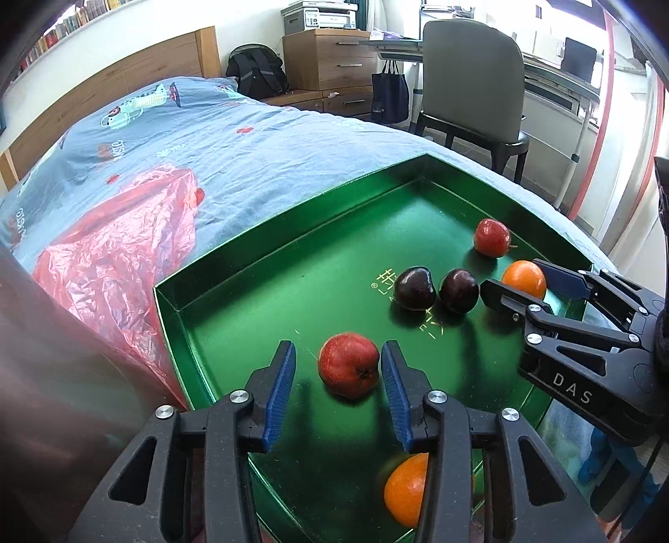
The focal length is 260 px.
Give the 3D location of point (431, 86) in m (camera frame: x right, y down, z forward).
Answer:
(0.371, -0.755, 0.726)

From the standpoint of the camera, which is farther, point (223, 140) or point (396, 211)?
point (223, 140)

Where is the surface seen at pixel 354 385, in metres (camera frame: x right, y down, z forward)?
(0.010, 0.053, 0.125)

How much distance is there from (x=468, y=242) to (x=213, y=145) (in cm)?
49.3

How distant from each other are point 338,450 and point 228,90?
1.376m

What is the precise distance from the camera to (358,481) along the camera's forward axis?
10.5 cm

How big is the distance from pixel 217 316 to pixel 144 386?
80 millimetres

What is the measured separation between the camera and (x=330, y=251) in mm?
205

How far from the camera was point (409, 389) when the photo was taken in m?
0.083

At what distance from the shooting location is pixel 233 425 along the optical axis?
0.210 ft

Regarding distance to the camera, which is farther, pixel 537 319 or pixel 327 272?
pixel 327 272

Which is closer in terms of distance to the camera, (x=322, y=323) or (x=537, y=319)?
(x=537, y=319)

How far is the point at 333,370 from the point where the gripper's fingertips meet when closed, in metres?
0.011

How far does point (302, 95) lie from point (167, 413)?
157.9cm

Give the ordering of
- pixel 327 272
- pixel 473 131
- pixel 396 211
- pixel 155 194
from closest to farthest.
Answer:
pixel 327 272 → pixel 396 211 → pixel 155 194 → pixel 473 131

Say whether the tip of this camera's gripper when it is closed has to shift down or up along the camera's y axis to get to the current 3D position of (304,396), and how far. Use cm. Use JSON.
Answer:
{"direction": "down", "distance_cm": 3.1}

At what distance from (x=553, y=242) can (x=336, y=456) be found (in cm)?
25.2

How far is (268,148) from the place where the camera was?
37.1 centimetres

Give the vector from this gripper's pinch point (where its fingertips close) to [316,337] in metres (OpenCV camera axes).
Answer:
(-0.012, 0.001, 0.030)

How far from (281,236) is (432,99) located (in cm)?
98.0

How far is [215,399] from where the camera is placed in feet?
0.435

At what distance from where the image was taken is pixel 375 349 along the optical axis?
5.16 inches

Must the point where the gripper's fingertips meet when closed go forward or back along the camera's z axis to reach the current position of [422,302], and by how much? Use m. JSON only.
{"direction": "forward", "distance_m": 0.023}

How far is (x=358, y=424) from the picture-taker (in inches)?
4.95

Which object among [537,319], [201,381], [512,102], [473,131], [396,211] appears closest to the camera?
[537,319]

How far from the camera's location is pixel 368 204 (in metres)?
0.242

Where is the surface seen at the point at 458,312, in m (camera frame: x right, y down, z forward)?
(0.082, 0.020, 0.158)
